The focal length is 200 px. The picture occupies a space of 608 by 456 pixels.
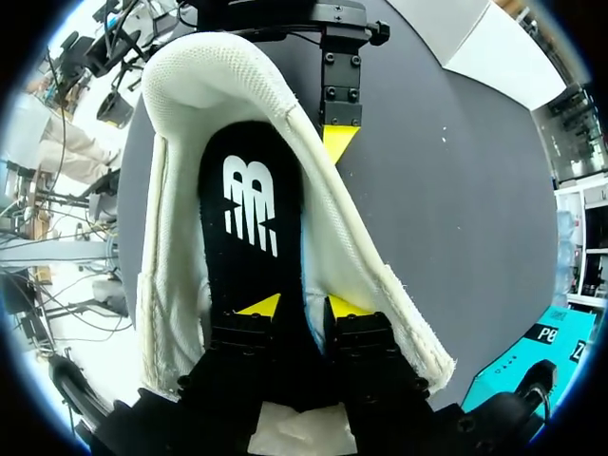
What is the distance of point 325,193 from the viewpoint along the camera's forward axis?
0.08 meters

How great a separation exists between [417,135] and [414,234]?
89mm

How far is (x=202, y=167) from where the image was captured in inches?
4.40

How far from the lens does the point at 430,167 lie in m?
0.15

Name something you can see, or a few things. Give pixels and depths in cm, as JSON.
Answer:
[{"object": "black insole", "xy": [242, 218], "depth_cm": 11.8}]

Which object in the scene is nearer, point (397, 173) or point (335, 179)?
point (335, 179)

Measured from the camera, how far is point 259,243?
0.398 feet

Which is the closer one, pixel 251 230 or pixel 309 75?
pixel 251 230

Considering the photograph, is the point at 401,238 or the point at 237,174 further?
the point at 401,238

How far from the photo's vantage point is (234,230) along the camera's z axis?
11.9 cm

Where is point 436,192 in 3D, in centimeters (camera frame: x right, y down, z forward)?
(11.2, -2.7, 14.5)

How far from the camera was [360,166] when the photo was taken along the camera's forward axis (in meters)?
0.15

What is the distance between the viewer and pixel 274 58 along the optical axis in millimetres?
156

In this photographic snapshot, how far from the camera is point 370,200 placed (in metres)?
0.15

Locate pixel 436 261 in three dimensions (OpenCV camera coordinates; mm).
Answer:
(111, 32, 142)

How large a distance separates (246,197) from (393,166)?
11.5 centimetres

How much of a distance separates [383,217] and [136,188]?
23.6cm

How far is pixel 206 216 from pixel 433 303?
0.626ft
